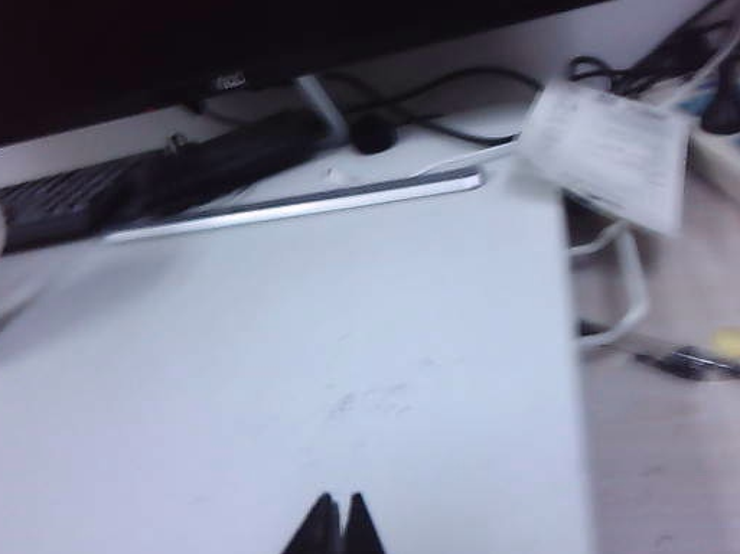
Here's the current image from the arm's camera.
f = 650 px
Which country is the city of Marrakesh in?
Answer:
Marrakesh is in Morocco.
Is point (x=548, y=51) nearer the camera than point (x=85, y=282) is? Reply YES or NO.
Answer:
NO
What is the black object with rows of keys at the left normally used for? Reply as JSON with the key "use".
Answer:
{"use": "typing"}
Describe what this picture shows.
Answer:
A blurry view of a white surface with a keyboard, a long silver-edged object, tangled cables and a piece of paper near the bottom of a dark screen.
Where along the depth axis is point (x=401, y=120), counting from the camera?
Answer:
Point (x=401, y=120) appears at a camera distance of 22.4 inches.
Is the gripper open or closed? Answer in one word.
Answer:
Closed
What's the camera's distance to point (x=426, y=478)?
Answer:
The distance between the camera and point (x=426, y=478) comes out to 9.5 inches.
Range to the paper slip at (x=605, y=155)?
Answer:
The range from the camera to the paper slip at (x=605, y=155) is 16.7 inches.
